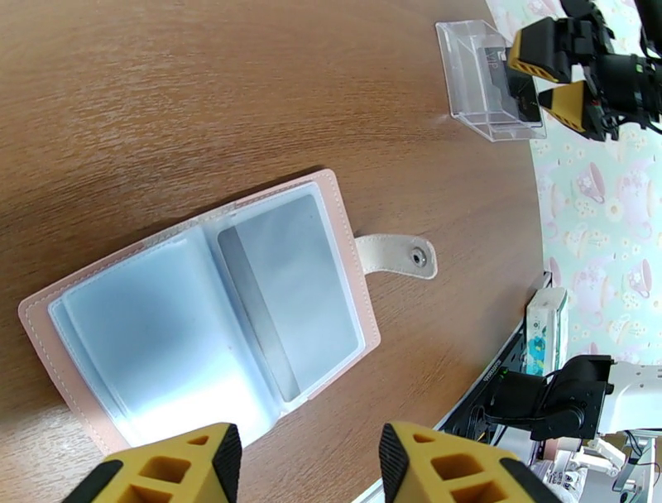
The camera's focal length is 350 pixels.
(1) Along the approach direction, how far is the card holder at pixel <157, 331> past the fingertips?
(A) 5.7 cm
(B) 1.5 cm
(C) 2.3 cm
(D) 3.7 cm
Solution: (D) 3.7 cm
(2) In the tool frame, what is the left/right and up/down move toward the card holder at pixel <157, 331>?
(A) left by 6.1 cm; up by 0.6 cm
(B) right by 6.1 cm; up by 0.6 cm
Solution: (A) left by 6.1 cm; up by 0.6 cm
